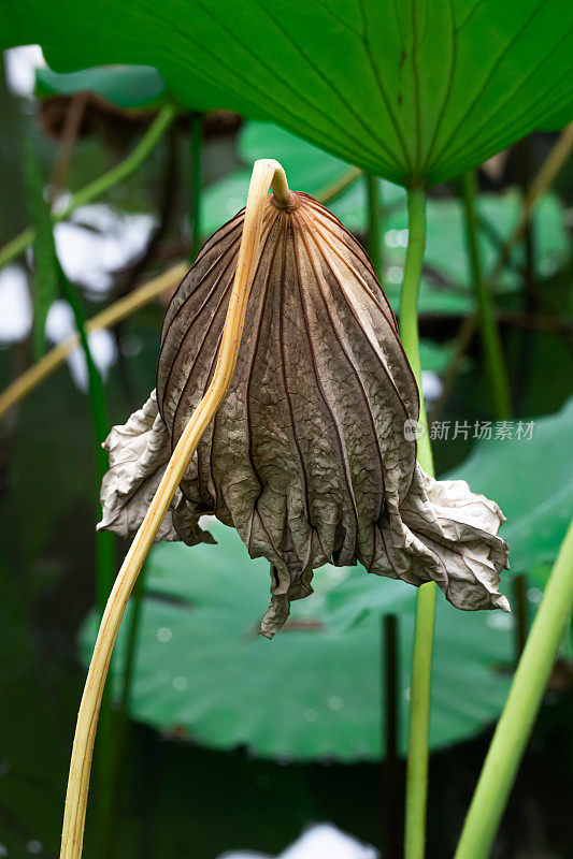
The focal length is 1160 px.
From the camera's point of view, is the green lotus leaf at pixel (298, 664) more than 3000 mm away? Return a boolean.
false
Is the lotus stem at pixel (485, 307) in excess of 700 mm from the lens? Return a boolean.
true
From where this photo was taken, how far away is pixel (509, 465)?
The distance from the camera to pixel (509, 465) comes out to 963 mm.
